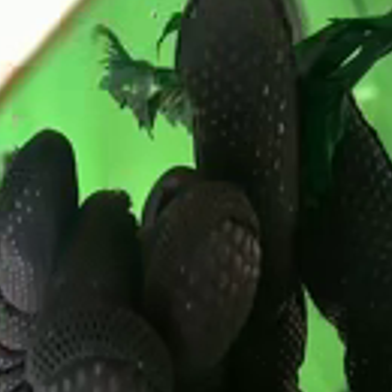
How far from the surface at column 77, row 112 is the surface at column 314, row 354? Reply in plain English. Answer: About 1.11 meters.
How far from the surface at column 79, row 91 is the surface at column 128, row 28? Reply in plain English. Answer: About 0.23 meters.
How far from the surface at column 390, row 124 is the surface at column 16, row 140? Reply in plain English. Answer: About 1.41 meters.
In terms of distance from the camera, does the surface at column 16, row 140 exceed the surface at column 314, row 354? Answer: no
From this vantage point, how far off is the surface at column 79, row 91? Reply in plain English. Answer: About 1.25 meters.
